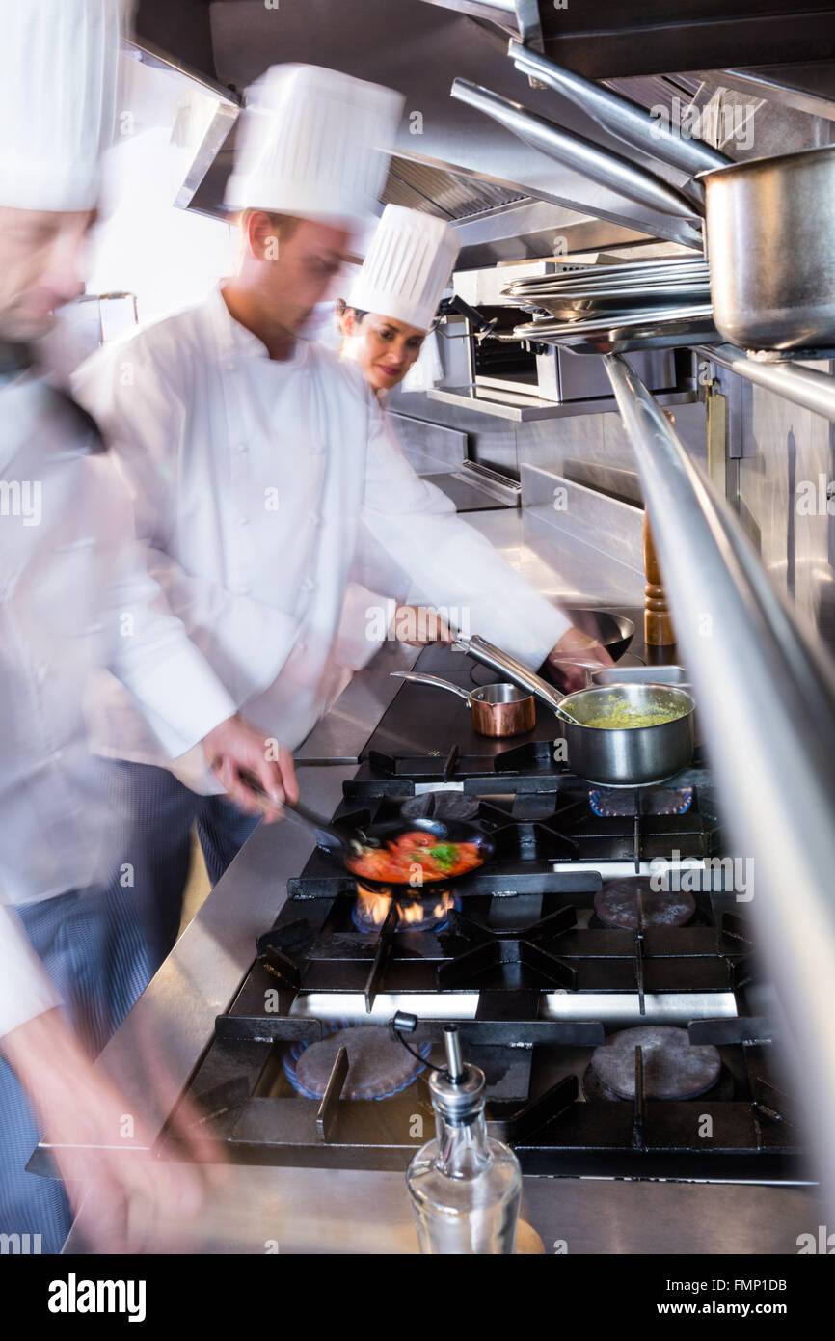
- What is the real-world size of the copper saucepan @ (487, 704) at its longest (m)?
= 0.240
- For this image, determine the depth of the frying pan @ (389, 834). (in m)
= 2.006
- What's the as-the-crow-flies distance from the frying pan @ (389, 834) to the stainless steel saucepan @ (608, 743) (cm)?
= 32.8
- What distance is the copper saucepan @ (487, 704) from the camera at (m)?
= 2.413
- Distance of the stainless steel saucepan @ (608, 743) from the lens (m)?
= 2.087
